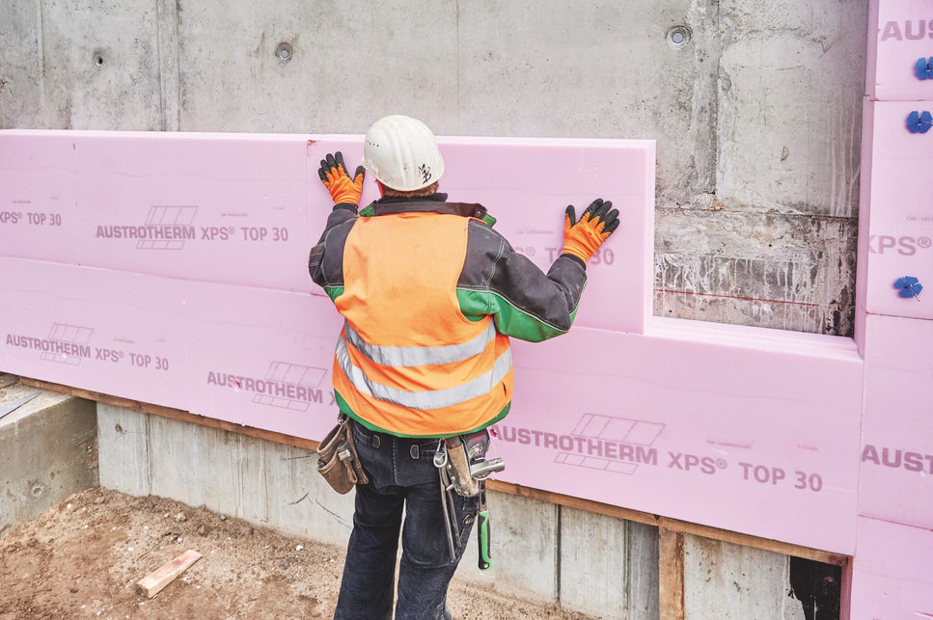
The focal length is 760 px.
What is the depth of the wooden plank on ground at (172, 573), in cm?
353.5
